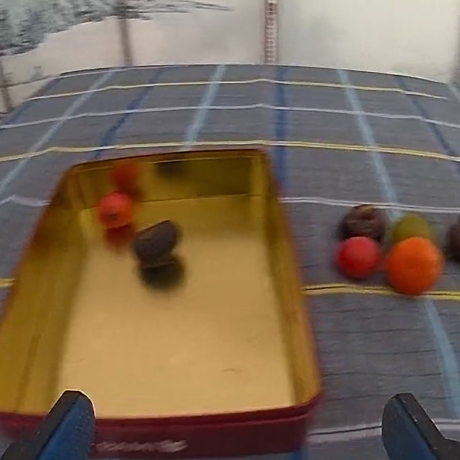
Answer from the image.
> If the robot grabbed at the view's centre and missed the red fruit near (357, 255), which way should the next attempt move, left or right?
right
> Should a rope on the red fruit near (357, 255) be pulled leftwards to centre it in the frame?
yes
